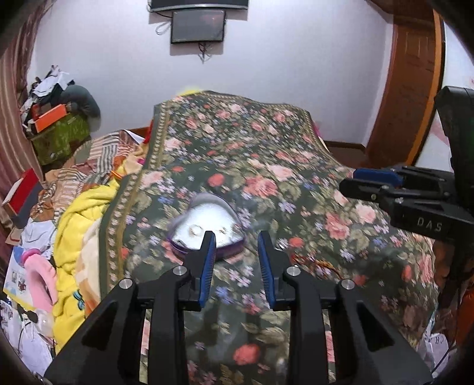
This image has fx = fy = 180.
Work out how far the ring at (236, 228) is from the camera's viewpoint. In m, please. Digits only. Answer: 0.231
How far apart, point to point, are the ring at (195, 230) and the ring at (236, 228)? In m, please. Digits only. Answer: 0.054
